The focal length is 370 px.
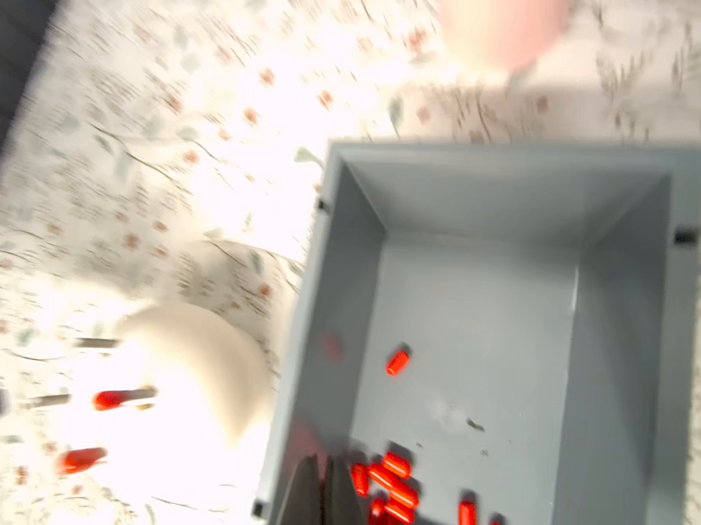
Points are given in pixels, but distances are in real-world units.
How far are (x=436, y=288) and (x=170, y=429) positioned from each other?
0.641 ft

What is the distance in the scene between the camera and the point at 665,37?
0.911 ft

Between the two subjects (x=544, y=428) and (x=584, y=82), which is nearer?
(x=544, y=428)

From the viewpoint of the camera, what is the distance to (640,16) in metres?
0.286

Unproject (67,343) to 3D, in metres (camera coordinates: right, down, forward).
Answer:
(-0.308, 0.083, 0.379)

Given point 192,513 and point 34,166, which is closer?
point 192,513

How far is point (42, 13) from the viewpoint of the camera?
1.691 ft

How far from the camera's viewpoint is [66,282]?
0.401 meters

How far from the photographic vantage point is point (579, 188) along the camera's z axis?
191 mm

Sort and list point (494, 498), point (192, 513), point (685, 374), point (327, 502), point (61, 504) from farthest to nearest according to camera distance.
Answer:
point (61, 504)
point (192, 513)
point (494, 498)
point (685, 374)
point (327, 502)

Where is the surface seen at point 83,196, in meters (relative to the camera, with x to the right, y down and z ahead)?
(-0.324, -0.075, 0.427)

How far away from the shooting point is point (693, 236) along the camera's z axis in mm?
152

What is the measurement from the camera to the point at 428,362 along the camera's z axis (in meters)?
0.268

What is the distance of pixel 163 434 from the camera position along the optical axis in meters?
0.200

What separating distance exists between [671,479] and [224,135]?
1.304ft

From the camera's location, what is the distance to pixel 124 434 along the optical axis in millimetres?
198

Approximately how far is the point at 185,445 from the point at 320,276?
4.83 inches

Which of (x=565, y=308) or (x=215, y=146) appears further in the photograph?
(x=215, y=146)

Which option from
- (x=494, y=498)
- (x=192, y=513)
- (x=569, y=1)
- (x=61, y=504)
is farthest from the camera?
(x=61, y=504)

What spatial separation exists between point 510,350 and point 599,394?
6.5 centimetres

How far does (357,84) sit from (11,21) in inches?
20.59

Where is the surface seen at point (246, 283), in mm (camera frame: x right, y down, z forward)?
(-96, 18, 331)

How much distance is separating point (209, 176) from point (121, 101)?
0.619 feet
